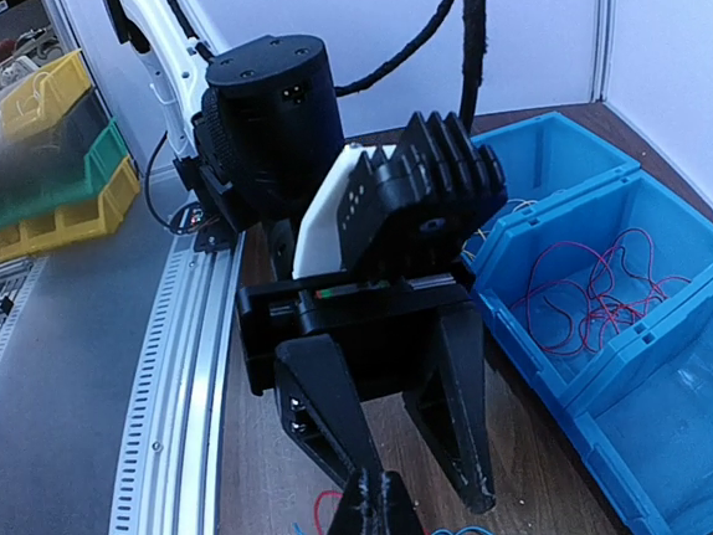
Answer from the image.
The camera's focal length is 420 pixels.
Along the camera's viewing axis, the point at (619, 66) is 66.2 centimetres out.
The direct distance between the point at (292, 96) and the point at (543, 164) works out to 46.8 centimetres.
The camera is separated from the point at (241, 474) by 36.2 centimetres.
